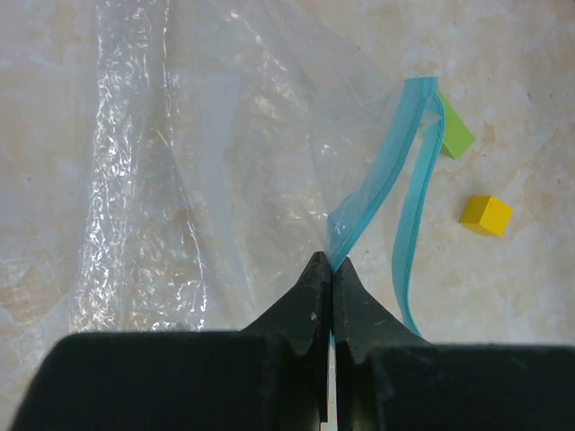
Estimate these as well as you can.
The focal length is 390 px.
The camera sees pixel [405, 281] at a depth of 29.6 centimeters.
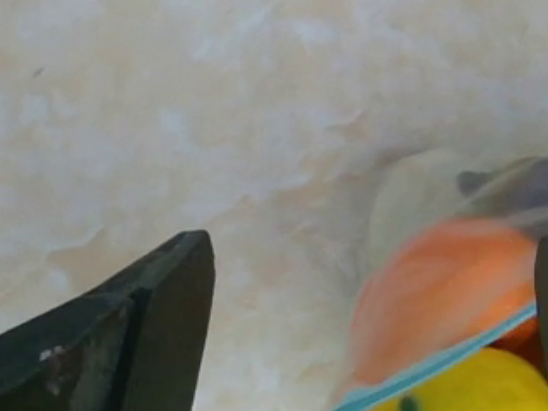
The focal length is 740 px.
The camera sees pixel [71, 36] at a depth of 37.7 centimeters.
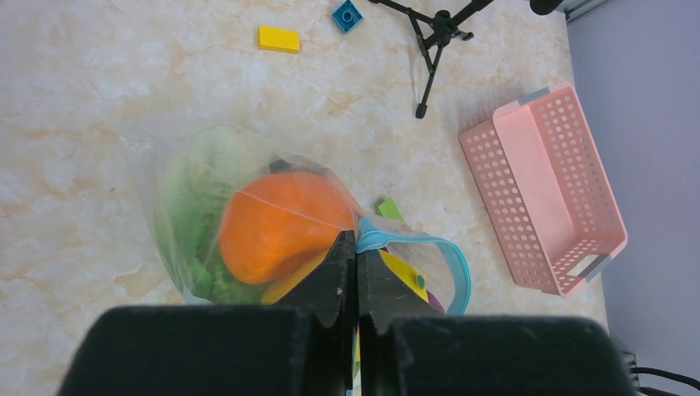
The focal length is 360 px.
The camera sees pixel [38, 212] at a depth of 33.6 centimeters.
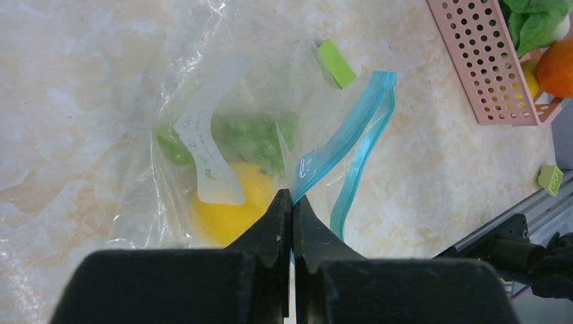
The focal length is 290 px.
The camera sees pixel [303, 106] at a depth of 32.6 centimeters.
